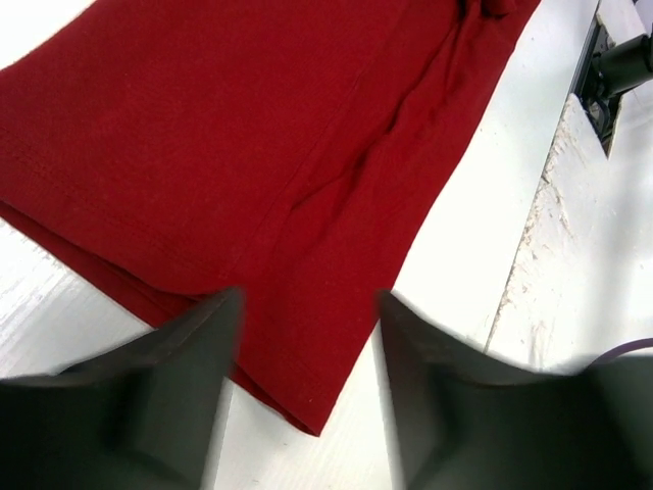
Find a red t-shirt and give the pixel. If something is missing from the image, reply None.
<254, 153>
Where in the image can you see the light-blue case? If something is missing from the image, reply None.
None
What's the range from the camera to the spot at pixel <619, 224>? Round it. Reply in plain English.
Approximately 0.56 meters.
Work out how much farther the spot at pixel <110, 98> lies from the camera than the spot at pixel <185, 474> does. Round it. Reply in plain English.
Just about 0.11 meters.
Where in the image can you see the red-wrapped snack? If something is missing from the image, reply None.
None
